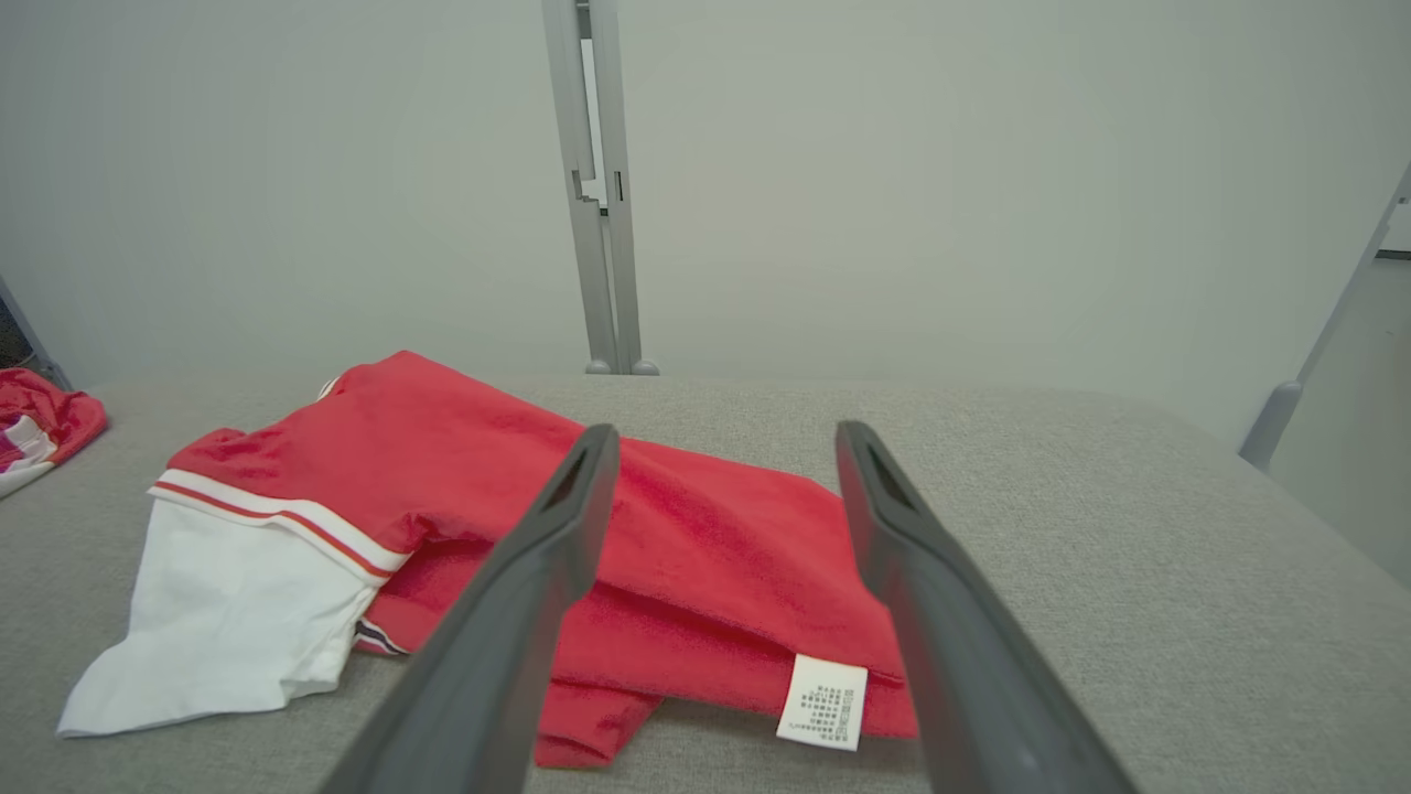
| the small white label @ (820, 720) measured width | 2.5cm |
| Euclidean distance the small white label @ (820, 720) to the white sleeve @ (247, 604) | 25.6cm |
| lens-to-small white label @ (820, 720) distance | 18.0cm |
